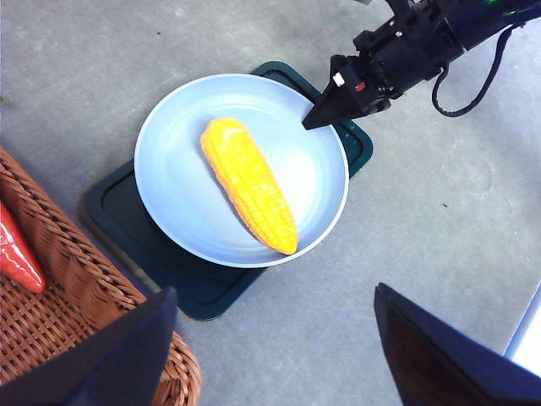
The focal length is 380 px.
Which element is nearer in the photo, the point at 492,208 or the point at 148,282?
the point at 148,282

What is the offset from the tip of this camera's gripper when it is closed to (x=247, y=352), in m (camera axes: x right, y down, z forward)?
(-0.026, 0.098, 0.208)

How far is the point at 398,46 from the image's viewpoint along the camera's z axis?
334 mm

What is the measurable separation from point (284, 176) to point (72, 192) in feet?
0.663

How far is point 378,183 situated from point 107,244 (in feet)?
0.923

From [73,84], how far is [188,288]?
24.6cm

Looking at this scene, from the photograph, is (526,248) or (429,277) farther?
(526,248)

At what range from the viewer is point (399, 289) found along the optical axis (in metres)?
0.381

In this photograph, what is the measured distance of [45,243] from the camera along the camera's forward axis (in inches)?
11.59

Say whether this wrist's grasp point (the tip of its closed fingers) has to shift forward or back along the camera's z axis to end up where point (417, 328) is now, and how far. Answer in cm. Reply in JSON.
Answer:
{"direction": "back", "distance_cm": 3.2}

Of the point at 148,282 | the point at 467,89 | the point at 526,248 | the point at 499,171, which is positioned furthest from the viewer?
the point at 467,89

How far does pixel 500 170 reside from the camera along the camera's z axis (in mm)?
465

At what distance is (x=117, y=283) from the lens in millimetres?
273

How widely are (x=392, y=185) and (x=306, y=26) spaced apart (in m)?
0.237

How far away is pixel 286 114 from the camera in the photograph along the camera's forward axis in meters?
0.429

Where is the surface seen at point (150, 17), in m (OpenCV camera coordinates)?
(-0.148, -0.219, 0.454)

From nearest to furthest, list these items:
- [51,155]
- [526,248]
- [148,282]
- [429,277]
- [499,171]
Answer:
1. [148,282]
2. [51,155]
3. [429,277]
4. [526,248]
5. [499,171]

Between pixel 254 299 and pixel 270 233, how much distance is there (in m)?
0.062

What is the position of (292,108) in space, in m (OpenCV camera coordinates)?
(0.017, -0.106, 0.430)

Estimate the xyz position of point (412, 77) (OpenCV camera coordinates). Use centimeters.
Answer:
(12.1, -11.2, 34.3)

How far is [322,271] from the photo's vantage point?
0.371m

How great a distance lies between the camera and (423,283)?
1.273ft

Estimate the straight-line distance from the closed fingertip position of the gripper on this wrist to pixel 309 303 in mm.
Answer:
244

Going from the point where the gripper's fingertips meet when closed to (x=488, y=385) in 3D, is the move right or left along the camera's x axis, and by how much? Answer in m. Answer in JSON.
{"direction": "right", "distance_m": 0.037}

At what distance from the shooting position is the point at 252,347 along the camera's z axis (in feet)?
1.092

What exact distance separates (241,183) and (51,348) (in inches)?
8.02

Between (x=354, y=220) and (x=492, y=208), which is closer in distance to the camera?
(x=354, y=220)
